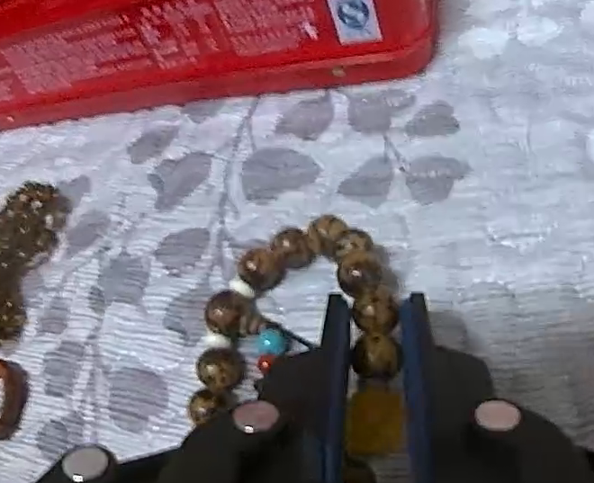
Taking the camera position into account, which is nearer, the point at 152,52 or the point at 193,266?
the point at 193,266

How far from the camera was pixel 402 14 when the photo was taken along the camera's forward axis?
0.568 feet

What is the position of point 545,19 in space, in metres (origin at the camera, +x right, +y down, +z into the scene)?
(0.096, -0.086, 0.187)

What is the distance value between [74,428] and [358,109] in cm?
14.5

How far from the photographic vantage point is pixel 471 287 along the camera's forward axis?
0.140 meters

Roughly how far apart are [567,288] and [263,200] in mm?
99

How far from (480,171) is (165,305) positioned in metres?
0.106

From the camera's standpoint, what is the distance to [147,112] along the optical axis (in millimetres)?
234

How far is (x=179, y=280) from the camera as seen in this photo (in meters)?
0.175

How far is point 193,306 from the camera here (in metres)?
0.167

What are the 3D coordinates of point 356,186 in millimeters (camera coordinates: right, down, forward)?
(19, -17, 172)

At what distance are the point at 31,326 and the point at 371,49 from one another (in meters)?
0.158

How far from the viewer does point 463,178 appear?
0.160 meters

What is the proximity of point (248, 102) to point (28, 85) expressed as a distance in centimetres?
11.6

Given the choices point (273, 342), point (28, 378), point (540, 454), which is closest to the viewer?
point (540, 454)

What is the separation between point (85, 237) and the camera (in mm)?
201

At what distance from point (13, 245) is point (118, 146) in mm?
62

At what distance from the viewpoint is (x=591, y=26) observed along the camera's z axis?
0.584 ft

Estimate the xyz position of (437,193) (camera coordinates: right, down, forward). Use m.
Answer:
(0.042, -0.014, 0.160)

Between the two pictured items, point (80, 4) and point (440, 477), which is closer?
point (440, 477)

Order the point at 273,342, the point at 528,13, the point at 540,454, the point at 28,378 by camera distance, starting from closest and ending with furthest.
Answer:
1. the point at 540,454
2. the point at 273,342
3. the point at 28,378
4. the point at 528,13

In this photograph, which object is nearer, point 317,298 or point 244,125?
point 317,298

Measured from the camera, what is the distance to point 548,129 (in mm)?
159
